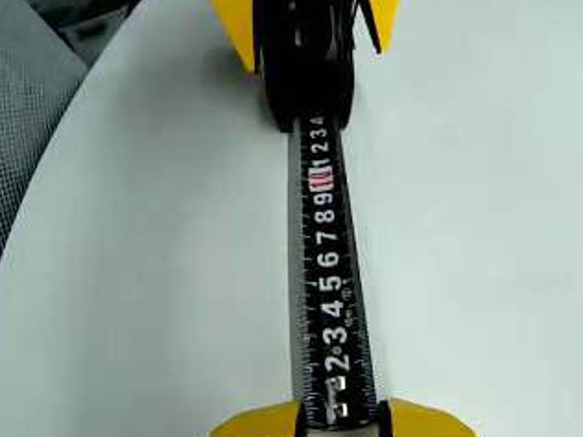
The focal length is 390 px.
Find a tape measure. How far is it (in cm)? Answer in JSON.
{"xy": [333, 329], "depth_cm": 13.2}
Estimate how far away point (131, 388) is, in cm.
12.7
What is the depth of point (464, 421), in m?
0.122
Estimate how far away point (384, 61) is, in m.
0.241
